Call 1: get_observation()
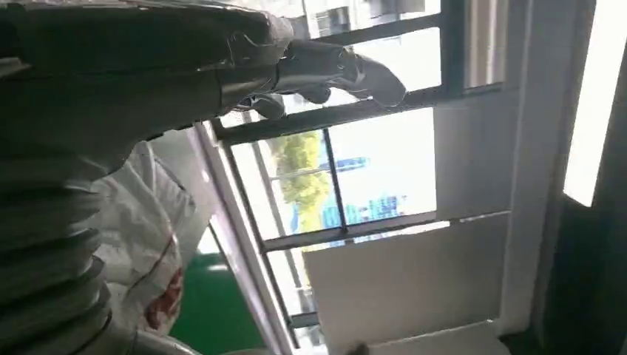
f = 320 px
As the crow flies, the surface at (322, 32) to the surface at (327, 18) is 10cm.
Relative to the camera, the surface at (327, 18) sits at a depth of 221cm.
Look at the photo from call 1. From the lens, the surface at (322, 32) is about 224cm away.
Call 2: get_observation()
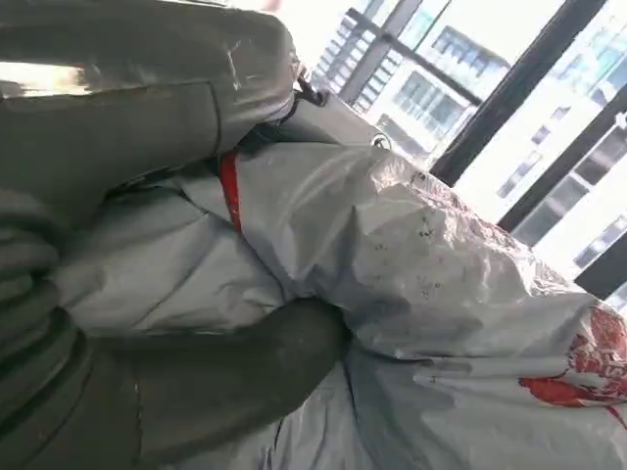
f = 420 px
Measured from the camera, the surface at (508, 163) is 235cm away.
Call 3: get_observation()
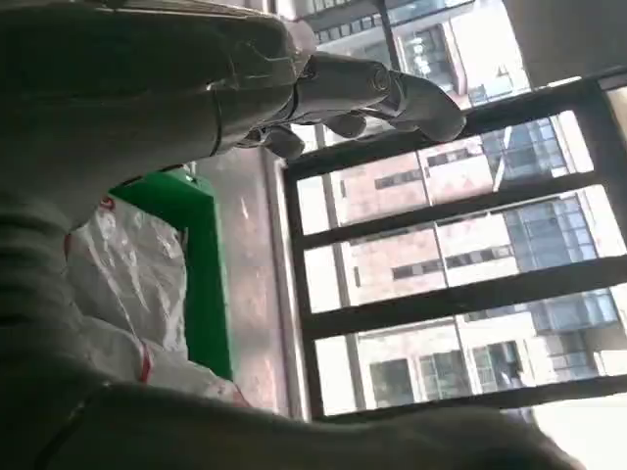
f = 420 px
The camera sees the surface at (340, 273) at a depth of 262cm.
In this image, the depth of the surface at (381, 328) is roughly 237cm.
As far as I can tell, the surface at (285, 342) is 235cm from the camera.
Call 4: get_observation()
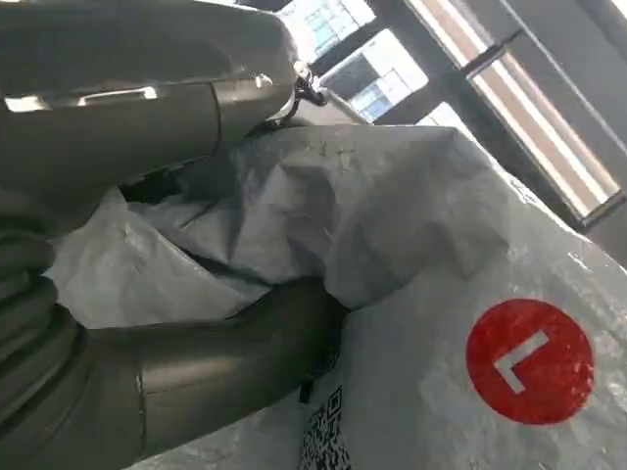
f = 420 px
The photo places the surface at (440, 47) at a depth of 231cm.
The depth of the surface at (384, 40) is 241cm.
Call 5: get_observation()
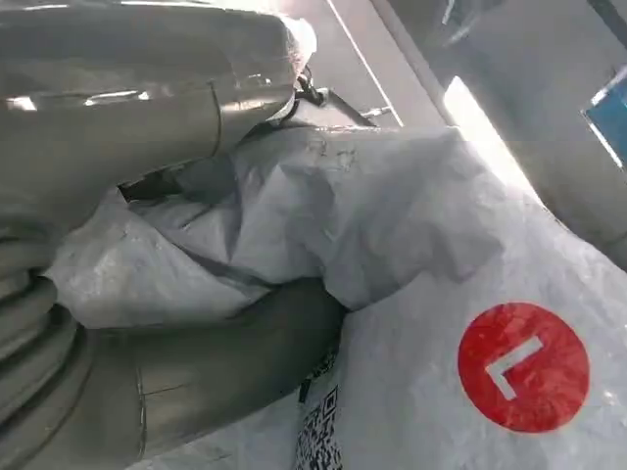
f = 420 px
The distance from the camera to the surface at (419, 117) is 288cm.
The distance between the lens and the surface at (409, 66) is 303cm.
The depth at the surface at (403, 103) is 292cm.
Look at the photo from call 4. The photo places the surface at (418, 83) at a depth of 236cm.
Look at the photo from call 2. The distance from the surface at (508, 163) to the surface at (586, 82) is 56cm.
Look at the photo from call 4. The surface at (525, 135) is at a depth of 229cm.
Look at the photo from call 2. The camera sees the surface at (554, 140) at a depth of 217cm.
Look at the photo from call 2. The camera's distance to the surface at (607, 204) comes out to 192cm.
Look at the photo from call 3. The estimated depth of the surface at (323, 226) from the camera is 273cm.
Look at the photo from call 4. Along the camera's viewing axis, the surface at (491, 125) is 225cm out.
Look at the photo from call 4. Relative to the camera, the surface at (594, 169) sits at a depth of 219cm.
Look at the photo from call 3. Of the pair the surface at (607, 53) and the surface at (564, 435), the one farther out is the surface at (607, 53).
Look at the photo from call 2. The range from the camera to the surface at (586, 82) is 208cm.
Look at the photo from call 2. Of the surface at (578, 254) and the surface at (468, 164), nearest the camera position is the surface at (578, 254).
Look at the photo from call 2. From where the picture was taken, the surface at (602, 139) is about 196cm away.
